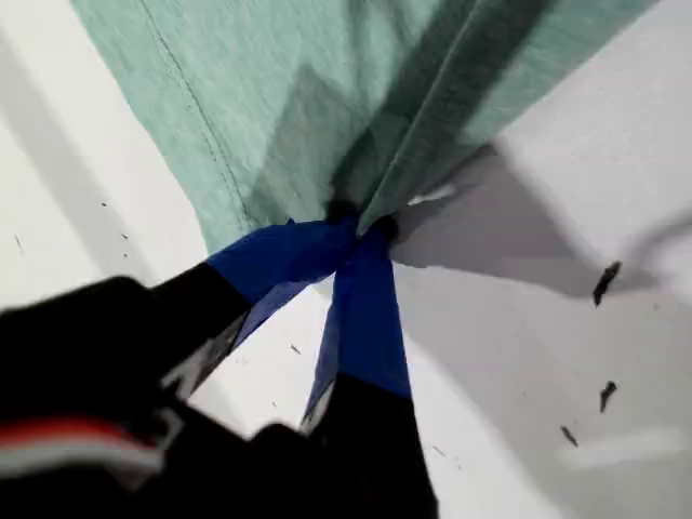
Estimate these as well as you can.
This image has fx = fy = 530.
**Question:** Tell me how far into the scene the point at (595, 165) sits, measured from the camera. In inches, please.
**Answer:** Depth: 4.1 in.

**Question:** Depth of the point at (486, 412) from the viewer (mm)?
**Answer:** The point at (486, 412) sits about 155 mm away.

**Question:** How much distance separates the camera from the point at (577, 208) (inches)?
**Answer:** Around 4.4 in.

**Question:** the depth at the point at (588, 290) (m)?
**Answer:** It's 0.119 m away.

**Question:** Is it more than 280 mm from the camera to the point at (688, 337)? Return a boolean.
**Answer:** false

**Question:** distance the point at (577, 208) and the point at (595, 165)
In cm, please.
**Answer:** I'd say 1.0 cm.

